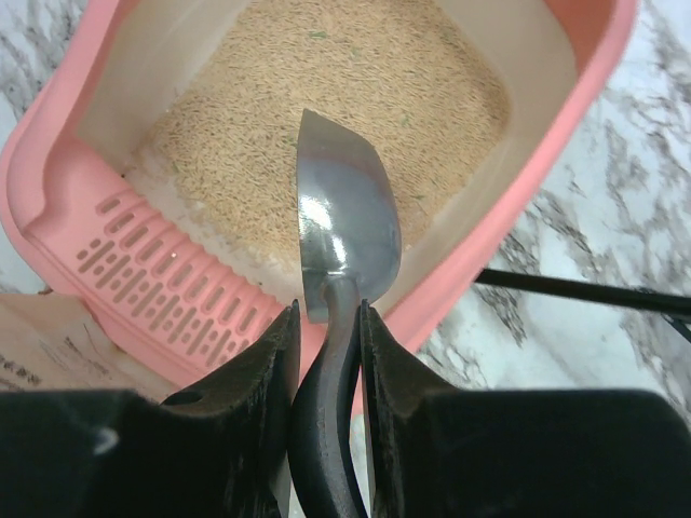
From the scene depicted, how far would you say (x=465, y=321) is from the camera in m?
0.371

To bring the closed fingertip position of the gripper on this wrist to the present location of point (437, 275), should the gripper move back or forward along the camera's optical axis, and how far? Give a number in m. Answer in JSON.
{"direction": "forward", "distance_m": 0.089}

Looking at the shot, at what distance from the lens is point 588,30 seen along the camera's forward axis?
24.0cm

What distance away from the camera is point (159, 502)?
0.149 ft

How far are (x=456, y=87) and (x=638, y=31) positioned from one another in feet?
0.636

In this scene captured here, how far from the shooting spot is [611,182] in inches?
15.26

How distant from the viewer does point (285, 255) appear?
0.353 meters

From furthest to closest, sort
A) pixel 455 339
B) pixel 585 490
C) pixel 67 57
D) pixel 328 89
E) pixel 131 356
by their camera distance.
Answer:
pixel 455 339
pixel 328 89
pixel 131 356
pixel 67 57
pixel 585 490

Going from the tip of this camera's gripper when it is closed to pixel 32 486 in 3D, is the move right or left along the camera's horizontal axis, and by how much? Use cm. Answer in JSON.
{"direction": "left", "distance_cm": 1.6}

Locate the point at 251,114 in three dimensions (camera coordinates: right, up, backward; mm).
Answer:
(-78, 118, -340)

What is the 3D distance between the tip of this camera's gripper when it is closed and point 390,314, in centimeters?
10.6

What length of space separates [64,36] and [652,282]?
0.551 meters

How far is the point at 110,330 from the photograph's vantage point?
0.835ft

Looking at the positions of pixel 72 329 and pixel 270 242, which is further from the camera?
pixel 270 242

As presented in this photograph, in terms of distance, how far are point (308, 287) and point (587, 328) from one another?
331 mm

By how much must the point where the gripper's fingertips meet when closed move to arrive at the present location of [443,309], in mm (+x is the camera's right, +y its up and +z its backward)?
(68, -11, -126)

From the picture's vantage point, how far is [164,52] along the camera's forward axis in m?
0.309

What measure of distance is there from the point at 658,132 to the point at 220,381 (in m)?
0.465

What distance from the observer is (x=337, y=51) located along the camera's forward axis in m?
0.341

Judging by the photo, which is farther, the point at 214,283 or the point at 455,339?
the point at 455,339

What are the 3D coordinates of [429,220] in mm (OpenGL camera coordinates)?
(69, 35, -364)

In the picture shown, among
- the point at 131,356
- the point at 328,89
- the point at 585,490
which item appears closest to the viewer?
the point at 585,490

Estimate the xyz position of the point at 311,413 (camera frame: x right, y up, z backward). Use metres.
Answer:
(-0.009, -0.038, -0.105)

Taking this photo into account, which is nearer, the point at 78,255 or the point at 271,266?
the point at 78,255

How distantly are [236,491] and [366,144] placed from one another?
15.5 cm

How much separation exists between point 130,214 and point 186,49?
14.9 cm

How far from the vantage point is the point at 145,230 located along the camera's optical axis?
0.849 feet
